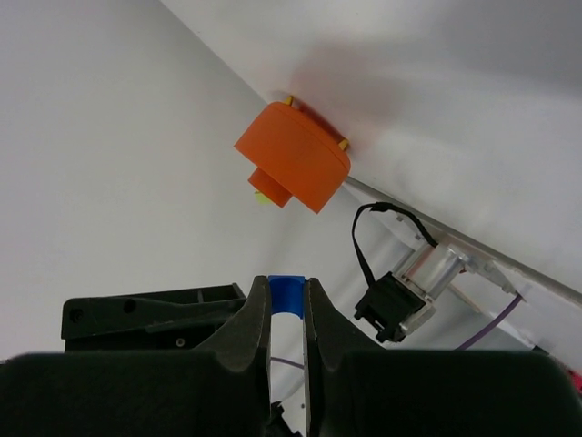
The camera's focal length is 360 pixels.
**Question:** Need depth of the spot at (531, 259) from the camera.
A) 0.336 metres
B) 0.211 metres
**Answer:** A

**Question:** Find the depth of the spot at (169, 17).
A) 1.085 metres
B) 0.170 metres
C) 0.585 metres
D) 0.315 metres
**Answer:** C

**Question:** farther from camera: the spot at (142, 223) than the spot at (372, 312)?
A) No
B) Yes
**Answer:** B

